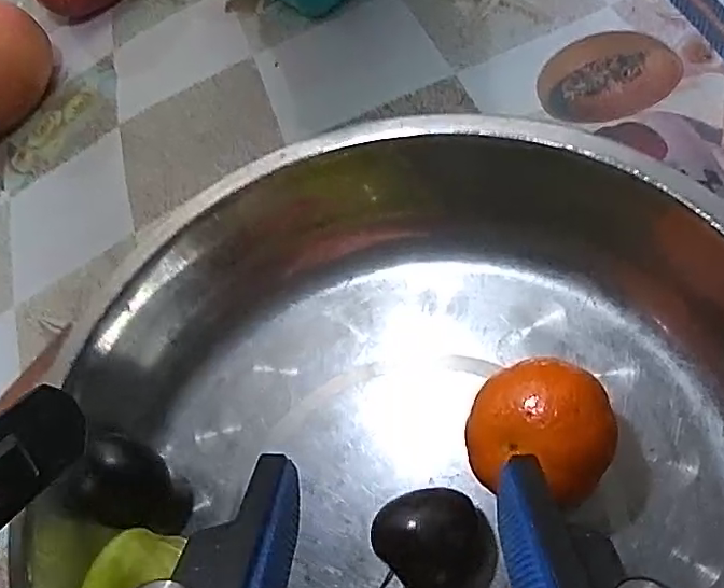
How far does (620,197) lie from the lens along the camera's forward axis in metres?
0.160

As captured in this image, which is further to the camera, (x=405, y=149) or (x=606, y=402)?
(x=405, y=149)

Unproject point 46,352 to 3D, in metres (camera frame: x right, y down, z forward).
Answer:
(-0.122, 0.022, 0.234)

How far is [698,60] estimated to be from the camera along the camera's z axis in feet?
0.647

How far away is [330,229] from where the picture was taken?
19.9 cm

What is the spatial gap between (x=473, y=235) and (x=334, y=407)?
6.5 cm

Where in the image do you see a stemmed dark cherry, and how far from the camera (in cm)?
(434, 550), 15.0 cm

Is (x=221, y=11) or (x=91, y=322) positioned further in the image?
(x=221, y=11)

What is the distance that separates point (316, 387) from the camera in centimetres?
19.5

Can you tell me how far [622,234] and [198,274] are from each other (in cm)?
12.4

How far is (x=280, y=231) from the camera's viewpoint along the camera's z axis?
19.8cm

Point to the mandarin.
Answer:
[542, 443]

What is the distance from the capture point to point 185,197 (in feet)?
0.785

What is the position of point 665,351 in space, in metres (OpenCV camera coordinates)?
(0.081, 0.015, 0.164)

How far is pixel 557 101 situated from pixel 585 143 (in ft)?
0.175

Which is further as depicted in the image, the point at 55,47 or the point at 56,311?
the point at 55,47

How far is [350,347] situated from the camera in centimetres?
19.6

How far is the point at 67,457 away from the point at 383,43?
0.188m

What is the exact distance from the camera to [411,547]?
15.1cm
